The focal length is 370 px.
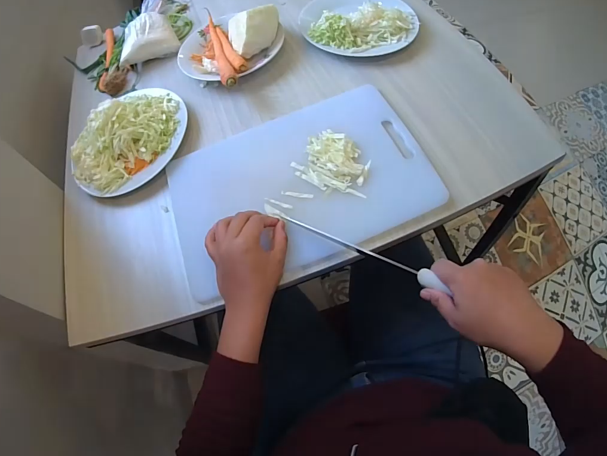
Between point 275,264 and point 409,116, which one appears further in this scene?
point 409,116

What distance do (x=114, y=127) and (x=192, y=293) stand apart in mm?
288

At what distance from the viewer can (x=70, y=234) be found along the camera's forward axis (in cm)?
50.9

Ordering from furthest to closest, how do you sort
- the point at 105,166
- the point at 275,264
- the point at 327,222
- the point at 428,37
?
the point at 428,37, the point at 105,166, the point at 327,222, the point at 275,264

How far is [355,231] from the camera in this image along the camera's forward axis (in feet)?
1.474

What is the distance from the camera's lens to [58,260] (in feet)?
1.564

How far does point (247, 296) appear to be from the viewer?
0.398 metres

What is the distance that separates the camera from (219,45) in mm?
609

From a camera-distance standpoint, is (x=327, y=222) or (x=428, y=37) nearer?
(x=327, y=222)

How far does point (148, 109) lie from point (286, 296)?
1.327ft

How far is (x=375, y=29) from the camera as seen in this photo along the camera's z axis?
1.873 ft

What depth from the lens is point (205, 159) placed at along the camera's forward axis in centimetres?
52.8

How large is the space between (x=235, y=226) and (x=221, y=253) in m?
0.035

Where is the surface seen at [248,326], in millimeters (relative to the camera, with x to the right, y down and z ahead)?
(-59, 111, 400)

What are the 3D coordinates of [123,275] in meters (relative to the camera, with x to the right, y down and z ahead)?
(-0.248, 0.070, 0.468)

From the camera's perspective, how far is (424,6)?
0.629 metres

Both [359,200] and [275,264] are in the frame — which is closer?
[275,264]

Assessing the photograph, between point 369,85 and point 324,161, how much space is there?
0.569ft

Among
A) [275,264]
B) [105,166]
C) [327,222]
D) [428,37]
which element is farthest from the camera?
[428,37]

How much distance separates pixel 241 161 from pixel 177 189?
0.102 m

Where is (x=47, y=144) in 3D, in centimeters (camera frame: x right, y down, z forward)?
(-49.7, -16.3, 58.1)

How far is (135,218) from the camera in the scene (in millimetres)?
504

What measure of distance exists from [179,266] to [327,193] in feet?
0.708
